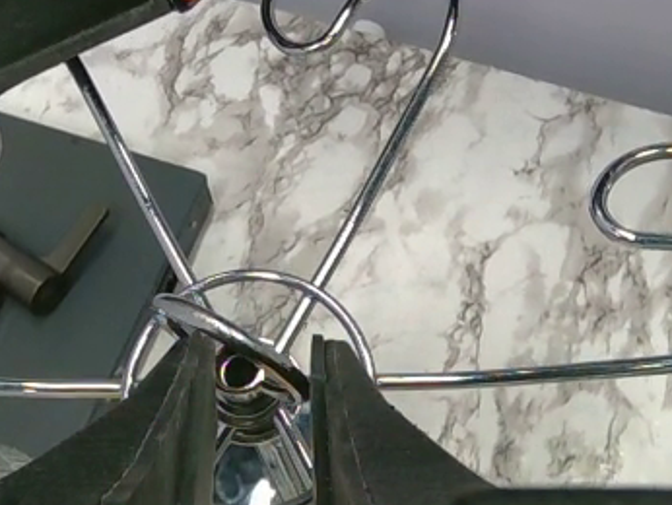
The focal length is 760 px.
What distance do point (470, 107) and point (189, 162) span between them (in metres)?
0.22

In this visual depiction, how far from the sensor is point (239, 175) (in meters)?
0.57

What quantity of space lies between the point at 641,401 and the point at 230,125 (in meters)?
0.35

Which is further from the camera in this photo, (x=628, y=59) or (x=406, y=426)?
(x=628, y=59)

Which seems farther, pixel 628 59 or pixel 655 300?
pixel 628 59

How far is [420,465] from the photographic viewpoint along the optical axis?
0.08m

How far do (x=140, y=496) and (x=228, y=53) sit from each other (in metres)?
0.57

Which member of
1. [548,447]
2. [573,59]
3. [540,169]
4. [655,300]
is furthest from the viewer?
[573,59]

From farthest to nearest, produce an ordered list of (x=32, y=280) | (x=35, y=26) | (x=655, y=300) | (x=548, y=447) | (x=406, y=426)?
(x=655, y=300) > (x=548, y=447) > (x=32, y=280) > (x=35, y=26) > (x=406, y=426)

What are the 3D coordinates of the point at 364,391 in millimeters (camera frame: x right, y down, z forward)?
(4, 20, 111)

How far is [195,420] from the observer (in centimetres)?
10.3

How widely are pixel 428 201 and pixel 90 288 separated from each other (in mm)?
245

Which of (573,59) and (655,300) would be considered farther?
(573,59)

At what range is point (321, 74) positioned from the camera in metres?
0.61

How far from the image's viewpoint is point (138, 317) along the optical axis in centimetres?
47.4

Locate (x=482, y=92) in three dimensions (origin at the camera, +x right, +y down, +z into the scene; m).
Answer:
(0.113, -0.125, 0.600)

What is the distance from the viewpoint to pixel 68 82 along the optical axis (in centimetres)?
60.2

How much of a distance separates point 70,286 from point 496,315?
0.28 metres

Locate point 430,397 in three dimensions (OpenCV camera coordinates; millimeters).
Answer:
(60, 94, 496)

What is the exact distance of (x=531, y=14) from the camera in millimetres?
585

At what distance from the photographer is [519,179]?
0.57 m

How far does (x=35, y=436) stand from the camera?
0.44 m

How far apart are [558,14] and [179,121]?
29.8 cm
